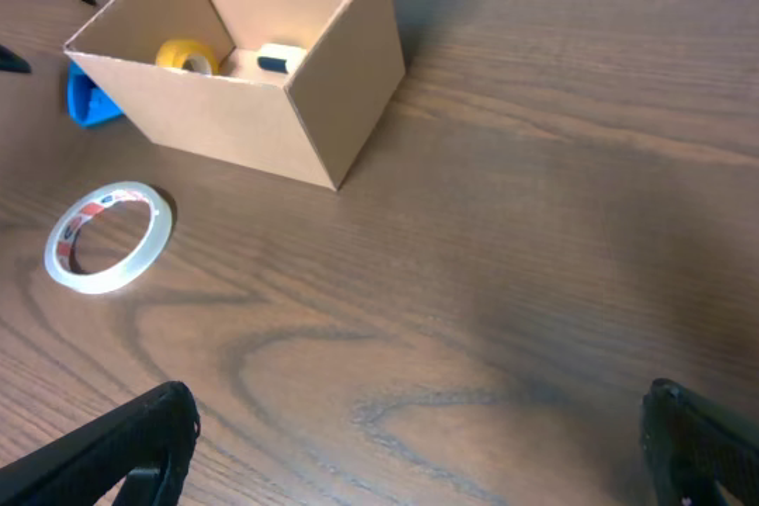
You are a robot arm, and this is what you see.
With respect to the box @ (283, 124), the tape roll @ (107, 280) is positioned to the left in the frame.
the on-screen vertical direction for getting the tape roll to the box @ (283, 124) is up
